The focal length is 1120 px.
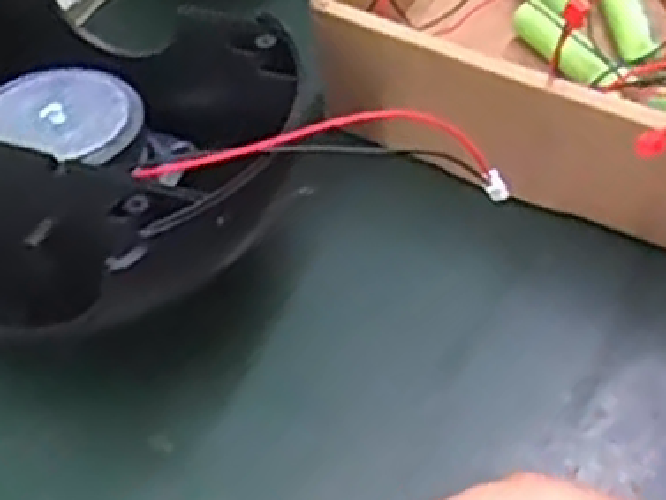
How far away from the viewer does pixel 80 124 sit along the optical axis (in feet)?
0.995

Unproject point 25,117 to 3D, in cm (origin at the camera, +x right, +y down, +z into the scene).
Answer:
(-7.8, -3.5, 30.4)

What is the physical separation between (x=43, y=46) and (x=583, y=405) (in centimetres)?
18.3

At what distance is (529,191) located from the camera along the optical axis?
0.339 m

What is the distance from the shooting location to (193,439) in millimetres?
312

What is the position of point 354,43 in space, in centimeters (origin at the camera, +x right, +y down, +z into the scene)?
(0.6, -5.9, 32.2)

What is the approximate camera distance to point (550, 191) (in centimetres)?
33.3

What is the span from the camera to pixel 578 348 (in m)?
0.318

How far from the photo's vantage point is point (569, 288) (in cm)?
32.7

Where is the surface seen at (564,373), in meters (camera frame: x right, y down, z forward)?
(0.066, 0.035, 0.316)

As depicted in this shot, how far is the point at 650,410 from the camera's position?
1.001 ft

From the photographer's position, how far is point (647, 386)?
0.310 meters

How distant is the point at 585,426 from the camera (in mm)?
306
